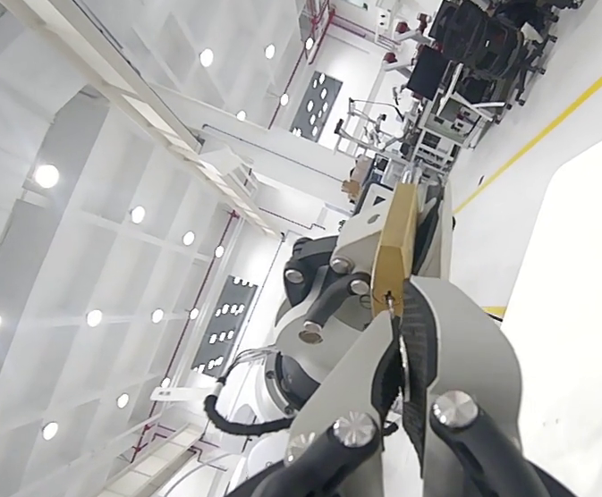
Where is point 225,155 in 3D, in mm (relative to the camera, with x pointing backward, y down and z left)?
(-5774, -1181, 889)

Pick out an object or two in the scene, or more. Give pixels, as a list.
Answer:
- keyhole (387, 299)

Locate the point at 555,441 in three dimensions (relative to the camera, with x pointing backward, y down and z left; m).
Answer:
(-0.351, 0.180, -0.240)

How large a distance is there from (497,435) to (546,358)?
1.431ft

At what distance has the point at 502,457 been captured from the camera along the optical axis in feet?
0.219

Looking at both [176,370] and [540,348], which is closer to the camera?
[540,348]

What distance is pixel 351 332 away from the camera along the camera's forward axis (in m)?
0.219

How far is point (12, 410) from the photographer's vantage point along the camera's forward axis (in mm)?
4607

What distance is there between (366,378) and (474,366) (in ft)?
0.084

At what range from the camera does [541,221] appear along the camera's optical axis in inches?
22.95

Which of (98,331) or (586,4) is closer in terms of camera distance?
(586,4)

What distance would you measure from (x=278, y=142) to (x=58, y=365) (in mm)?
3669

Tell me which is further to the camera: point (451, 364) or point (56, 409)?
point (56, 409)

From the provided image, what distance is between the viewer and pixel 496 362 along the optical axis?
0.290 feet

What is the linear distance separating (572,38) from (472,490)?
156.43 inches

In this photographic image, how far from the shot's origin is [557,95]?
2.930 m

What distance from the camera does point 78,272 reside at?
503.3 centimetres

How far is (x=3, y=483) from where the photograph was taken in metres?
4.655
